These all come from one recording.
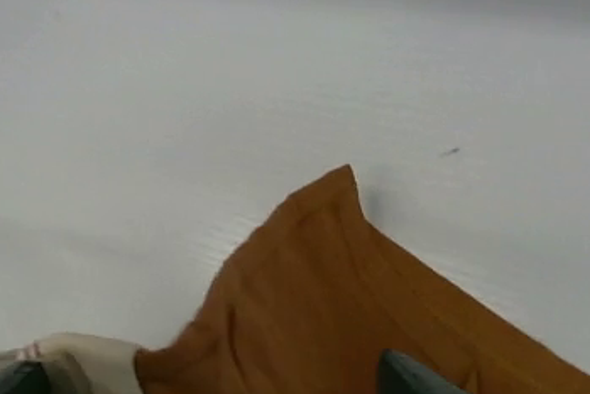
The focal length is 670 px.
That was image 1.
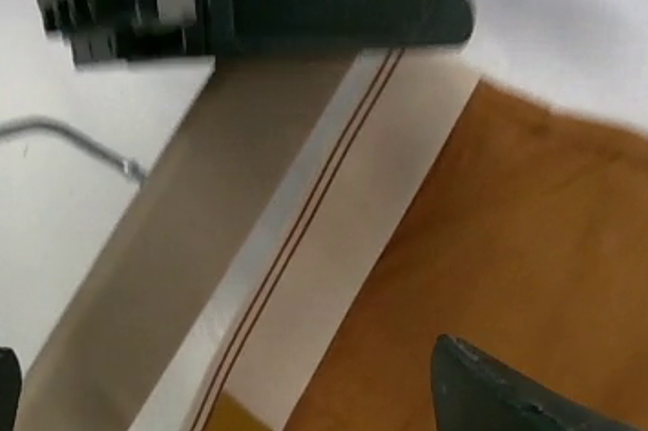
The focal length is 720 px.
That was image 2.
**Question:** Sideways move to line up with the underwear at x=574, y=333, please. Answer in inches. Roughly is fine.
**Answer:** It's 4 in right.

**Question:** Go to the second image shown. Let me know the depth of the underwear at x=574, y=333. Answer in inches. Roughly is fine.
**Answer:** About 9 in from the camera.

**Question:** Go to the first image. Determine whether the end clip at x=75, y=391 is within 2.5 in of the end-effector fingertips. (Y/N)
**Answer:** Y

